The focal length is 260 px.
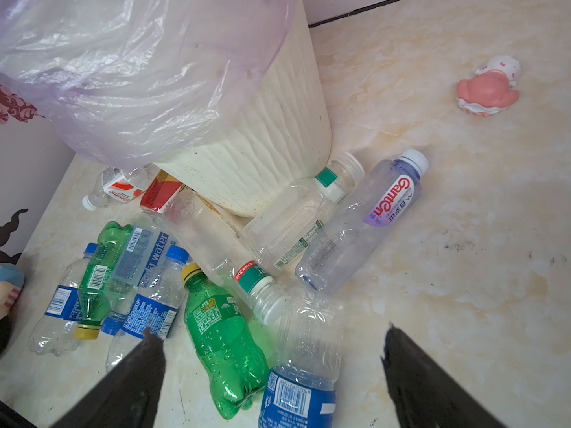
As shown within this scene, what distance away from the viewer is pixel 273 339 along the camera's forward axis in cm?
32.2

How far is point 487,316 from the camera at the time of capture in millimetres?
258

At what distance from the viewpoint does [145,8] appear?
0.421 feet

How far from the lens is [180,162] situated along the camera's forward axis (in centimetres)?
24.9

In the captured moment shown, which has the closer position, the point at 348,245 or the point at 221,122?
the point at 221,122

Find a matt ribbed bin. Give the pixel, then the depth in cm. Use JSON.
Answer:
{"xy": [275, 145], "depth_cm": 27.0}

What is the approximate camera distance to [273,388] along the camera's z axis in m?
0.24

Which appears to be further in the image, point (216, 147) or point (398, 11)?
point (398, 11)

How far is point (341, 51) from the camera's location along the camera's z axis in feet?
1.51

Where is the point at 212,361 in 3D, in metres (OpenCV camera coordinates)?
(-0.076, 0.141, 0.279)

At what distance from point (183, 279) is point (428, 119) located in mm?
378

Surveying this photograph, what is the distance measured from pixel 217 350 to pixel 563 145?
0.41m

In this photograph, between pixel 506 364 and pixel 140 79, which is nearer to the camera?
pixel 140 79

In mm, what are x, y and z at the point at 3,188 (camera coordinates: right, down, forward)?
(-676, -56, 602)

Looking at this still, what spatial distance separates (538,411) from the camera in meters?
0.23

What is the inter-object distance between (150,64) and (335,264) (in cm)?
22.9

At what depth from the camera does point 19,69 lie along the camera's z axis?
0.14 meters

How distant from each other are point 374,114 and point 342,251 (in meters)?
0.21
